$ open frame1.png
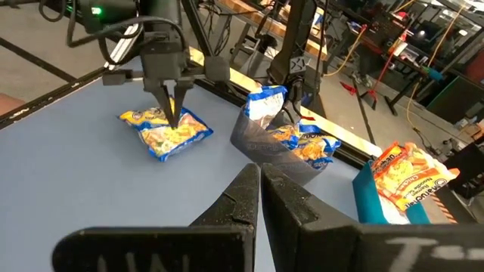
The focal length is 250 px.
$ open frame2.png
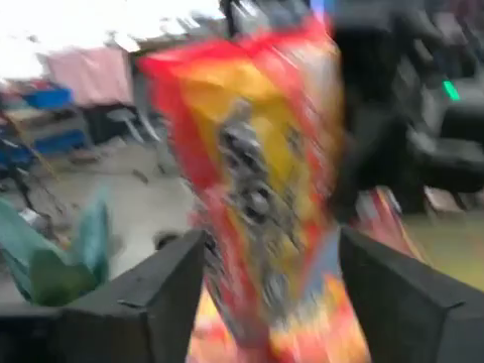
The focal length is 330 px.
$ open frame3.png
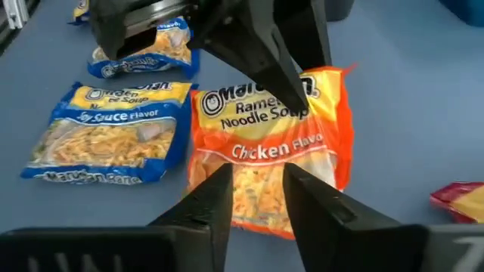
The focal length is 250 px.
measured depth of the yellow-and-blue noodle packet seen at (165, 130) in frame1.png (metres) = 0.42
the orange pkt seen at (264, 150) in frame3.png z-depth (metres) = 0.16
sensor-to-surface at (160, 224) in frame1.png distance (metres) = 0.33
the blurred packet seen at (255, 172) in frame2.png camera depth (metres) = 0.12
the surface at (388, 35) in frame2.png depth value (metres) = 0.19
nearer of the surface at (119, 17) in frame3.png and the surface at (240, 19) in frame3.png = surface at (119, 17) in frame3.png
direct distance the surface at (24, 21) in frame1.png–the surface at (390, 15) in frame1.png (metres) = 4.01
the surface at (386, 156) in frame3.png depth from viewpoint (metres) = 0.21
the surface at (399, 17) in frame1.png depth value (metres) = 3.33
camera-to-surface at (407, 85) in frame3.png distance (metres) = 0.25
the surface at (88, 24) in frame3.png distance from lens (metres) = 0.37
